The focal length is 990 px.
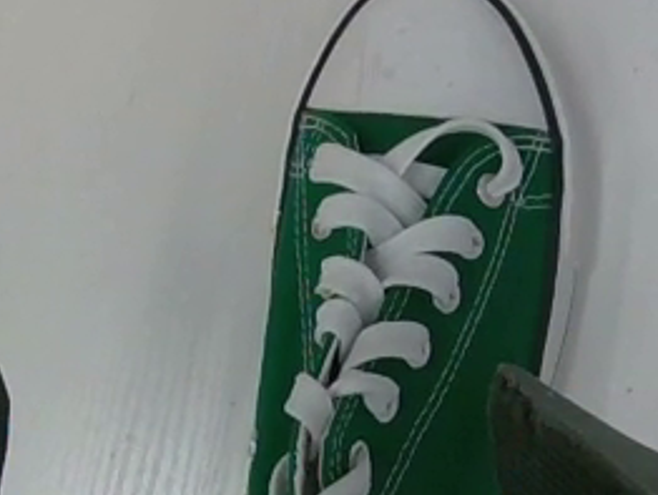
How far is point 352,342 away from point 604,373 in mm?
92

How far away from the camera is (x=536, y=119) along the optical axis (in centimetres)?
32.5

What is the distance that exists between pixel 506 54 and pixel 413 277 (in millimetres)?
109

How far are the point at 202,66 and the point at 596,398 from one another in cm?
17.4

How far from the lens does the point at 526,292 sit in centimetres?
27.9

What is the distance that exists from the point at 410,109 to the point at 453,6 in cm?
4.0

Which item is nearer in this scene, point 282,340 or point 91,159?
point 282,340

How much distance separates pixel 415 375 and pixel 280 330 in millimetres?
42

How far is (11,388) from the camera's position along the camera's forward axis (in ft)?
1.07

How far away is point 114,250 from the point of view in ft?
1.10

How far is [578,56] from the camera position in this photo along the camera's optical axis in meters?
0.33

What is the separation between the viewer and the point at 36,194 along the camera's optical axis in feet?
1.13

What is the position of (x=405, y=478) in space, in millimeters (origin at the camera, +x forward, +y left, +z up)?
(252, -19, -59)

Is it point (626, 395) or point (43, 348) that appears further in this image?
point (43, 348)

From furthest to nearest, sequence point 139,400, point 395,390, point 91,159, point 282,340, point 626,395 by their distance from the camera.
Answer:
point 91,159 → point 139,400 → point 626,395 → point 282,340 → point 395,390

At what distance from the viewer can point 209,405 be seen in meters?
0.32

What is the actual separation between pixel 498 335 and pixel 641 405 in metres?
0.06

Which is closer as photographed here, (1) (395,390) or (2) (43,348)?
(1) (395,390)

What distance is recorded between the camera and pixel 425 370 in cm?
26.1

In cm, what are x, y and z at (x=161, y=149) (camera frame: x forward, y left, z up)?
(34.2, 5.9, 3.4)

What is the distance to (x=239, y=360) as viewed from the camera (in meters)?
0.32

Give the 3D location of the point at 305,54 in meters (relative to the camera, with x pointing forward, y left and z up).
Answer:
(0.344, 0.009, 0.068)

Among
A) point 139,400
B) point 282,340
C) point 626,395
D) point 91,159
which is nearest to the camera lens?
point 282,340
